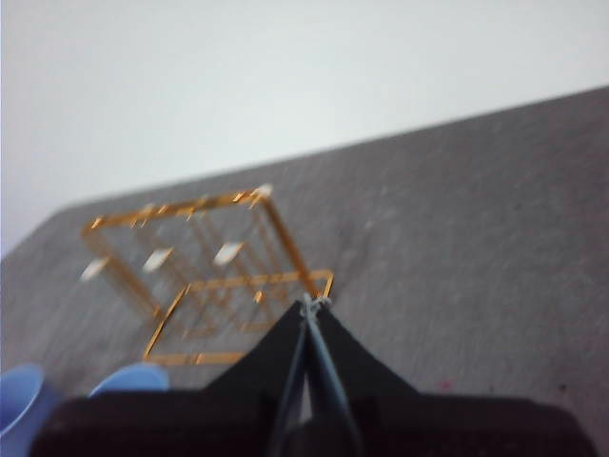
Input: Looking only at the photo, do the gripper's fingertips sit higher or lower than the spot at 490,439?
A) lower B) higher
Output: B
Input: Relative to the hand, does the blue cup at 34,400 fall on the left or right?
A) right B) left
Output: B
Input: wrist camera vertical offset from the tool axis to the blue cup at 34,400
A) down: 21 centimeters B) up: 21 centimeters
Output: A
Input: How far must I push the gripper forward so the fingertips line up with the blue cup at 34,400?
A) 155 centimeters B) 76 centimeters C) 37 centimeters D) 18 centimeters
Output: D
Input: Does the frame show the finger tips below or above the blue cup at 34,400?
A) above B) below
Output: A
